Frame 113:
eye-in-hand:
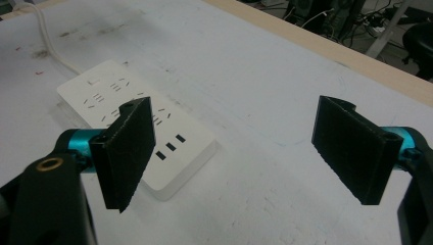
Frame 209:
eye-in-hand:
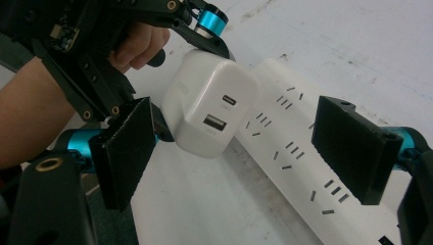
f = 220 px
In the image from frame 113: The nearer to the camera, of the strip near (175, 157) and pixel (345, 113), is pixel (345, 113).
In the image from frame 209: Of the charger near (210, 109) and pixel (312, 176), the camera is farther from pixel (312, 176).
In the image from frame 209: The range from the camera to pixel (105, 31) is 15.3 centimetres.
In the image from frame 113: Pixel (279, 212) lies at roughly 21.8 centimetres from the camera.
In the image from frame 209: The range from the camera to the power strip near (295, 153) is 17.7 centimetres.
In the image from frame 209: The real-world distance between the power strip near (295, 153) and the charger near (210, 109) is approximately 9.7 centimetres.
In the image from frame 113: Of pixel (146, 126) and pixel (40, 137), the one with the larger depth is pixel (40, 137).
